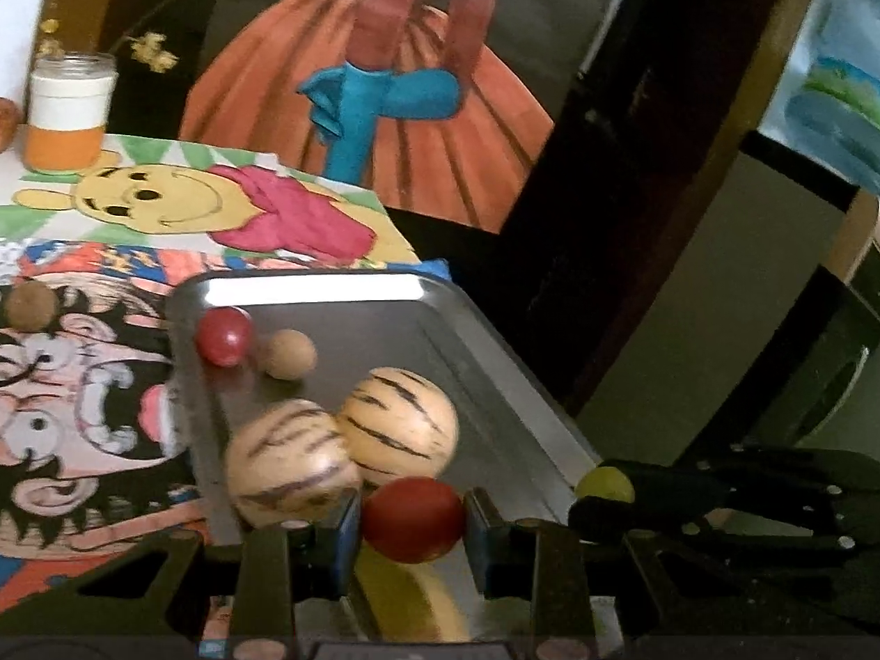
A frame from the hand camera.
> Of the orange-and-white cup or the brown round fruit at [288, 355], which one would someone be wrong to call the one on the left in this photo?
the brown round fruit
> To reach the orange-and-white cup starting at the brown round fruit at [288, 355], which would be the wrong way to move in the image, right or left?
right
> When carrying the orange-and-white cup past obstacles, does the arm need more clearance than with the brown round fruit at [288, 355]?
yes
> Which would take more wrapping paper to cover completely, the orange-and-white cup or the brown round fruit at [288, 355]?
the orange-and-white cup
